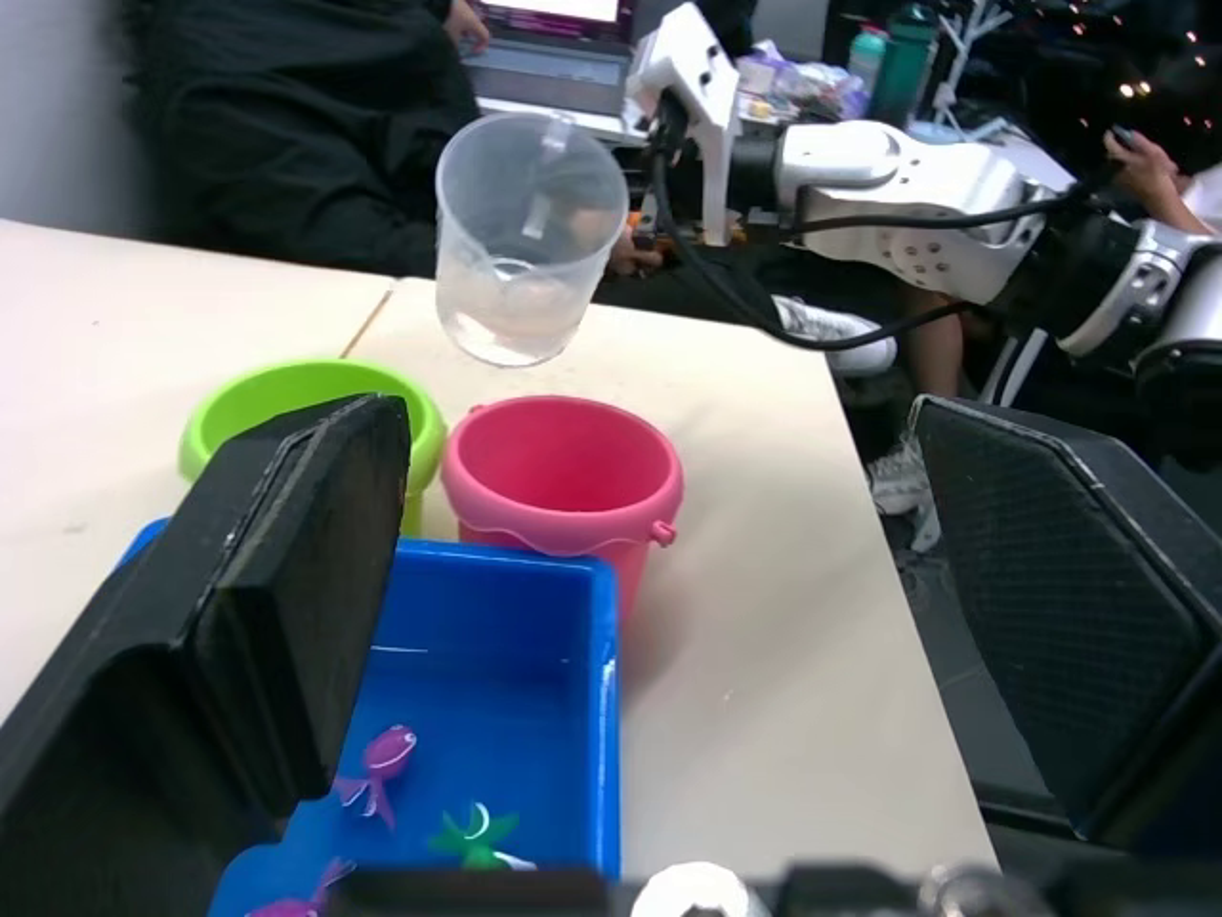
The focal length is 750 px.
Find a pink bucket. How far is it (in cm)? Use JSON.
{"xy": [558, 476], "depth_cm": 38.9}
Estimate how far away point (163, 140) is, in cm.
81.3
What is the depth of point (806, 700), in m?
0.364
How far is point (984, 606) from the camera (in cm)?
8.3
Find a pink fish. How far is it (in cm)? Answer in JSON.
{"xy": [388, 753], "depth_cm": 27.5}
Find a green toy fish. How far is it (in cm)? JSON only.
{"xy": [485, 831], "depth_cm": 26.2}
